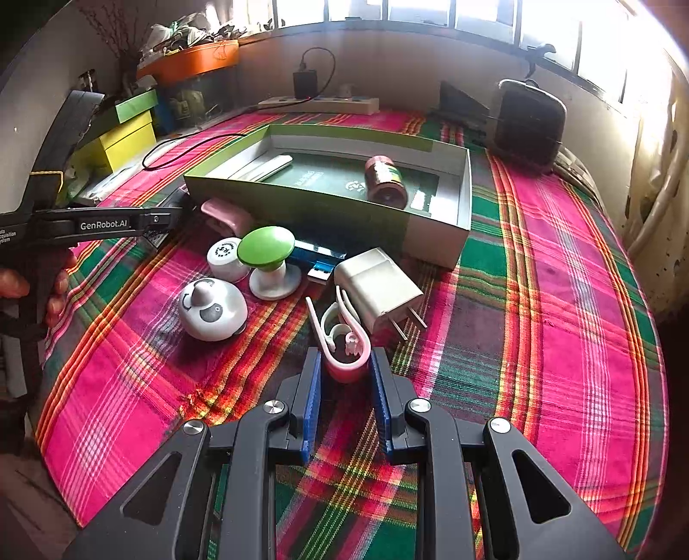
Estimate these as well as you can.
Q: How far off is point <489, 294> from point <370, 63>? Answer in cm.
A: About 55.7 cm.
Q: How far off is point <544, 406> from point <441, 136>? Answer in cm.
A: About 40.5 cm.
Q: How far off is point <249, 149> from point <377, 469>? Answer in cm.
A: About 32.2 cm.
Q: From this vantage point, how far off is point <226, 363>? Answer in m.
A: 0.127 m from the camera.
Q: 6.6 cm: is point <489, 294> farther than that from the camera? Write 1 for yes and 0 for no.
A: 1
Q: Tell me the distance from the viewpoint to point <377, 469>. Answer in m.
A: It's about 0.095 m away.
